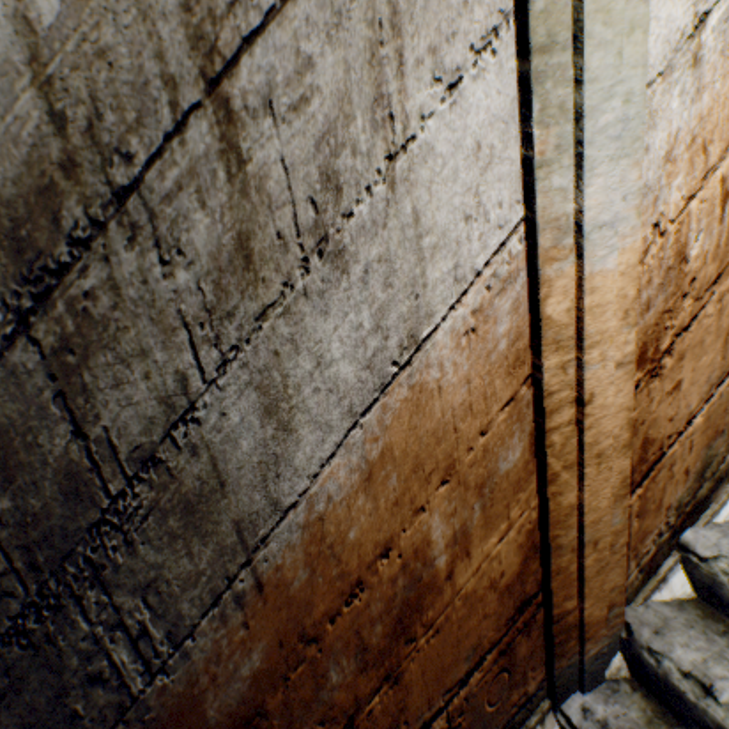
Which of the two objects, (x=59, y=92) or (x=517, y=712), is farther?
(x=517, y=712)

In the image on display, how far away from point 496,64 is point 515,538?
3.38 ft

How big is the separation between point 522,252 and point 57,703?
1.19m

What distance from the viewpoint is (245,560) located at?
3.50 ft

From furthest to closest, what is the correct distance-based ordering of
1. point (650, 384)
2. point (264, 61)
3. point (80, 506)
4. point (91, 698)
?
point (650, 384) > point (91, 698) > point (80, 506) > point (264, 61)

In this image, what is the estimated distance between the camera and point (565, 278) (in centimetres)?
112

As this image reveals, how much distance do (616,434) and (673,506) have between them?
18.5 inches

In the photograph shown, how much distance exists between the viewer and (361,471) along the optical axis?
1.11 m

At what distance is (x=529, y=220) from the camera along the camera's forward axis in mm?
1060

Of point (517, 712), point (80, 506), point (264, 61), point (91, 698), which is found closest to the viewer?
point (264, 61)

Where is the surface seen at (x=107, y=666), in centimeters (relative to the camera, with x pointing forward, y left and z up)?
(102, 47, -55)

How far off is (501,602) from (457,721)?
0.39m

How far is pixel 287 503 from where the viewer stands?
106cm

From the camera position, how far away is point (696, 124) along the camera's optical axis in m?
1.18

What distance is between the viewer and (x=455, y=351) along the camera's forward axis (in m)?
1.11

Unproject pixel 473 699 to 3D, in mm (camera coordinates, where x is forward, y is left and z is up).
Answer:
(1528, -297, -916)

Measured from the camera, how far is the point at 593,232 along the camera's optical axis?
3.53 feet

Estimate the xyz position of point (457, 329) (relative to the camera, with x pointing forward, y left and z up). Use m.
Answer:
(1.10, -0.18, 0.07)

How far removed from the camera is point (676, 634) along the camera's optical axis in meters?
1.59

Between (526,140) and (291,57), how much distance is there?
436mm

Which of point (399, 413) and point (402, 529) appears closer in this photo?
point (399, 413)

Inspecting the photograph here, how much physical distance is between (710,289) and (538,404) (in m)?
0.55

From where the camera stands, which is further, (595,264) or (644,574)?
(644,574)
